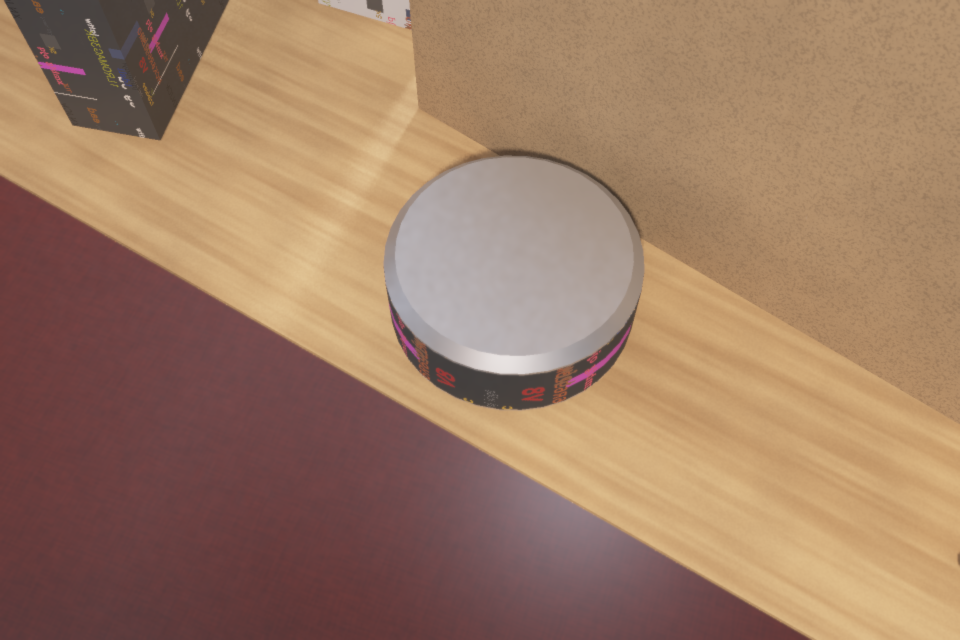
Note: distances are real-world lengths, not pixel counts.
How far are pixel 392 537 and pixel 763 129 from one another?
1047 mm

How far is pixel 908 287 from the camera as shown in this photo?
11.40 inches

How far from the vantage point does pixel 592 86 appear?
31.4 cm

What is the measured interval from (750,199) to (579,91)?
0.216 ft

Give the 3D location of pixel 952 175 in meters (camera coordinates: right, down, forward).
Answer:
(0.122, -0.037, 0.250)

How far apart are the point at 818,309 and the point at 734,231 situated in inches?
1.51

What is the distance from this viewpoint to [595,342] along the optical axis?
29.9 cm

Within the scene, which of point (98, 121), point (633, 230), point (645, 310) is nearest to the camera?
point (633, 230)

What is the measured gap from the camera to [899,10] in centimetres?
22.6

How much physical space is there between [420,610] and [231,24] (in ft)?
3.05

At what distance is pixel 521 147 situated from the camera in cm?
36.4

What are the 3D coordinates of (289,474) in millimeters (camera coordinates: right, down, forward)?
(-254, 206, 1296)

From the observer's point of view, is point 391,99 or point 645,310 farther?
point 391,99

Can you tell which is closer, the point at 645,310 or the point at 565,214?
the point at 565,214

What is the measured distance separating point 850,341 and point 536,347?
0.363 ft

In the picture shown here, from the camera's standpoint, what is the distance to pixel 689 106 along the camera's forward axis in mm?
292

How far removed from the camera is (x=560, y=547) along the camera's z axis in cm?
124.5

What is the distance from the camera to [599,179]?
1.142 feet

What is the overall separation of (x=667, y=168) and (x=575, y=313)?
6.0 cm

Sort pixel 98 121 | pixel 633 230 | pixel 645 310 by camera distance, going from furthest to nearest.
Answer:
pixel 98 121
pixel 645 310
pixel 633 230

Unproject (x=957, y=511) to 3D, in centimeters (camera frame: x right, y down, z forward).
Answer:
(15.0, 6.0, 30.6)

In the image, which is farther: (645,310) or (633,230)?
(645,310)

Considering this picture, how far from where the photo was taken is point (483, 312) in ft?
0.99
